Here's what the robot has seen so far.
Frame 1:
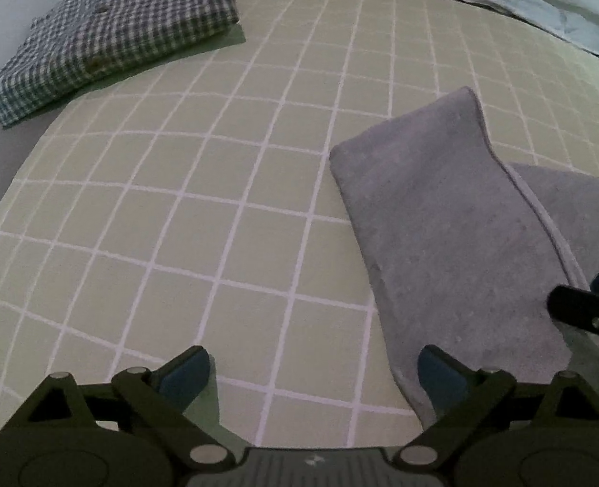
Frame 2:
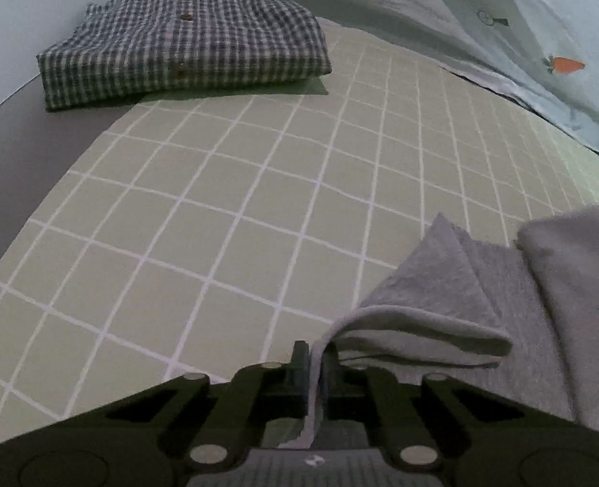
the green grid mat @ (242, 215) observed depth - 218 mm
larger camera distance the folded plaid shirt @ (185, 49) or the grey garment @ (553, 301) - the folded plaid shirt
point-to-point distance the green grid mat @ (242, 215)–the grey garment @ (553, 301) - 229 mm
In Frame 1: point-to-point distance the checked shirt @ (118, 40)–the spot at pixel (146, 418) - 315 mm
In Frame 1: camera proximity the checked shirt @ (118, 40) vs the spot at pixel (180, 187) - the spot at pixel (180, 187)
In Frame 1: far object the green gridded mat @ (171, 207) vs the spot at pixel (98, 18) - the spot at pixel (98, 18)
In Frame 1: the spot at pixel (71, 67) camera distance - 250 mm
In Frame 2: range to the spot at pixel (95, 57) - 241 mm
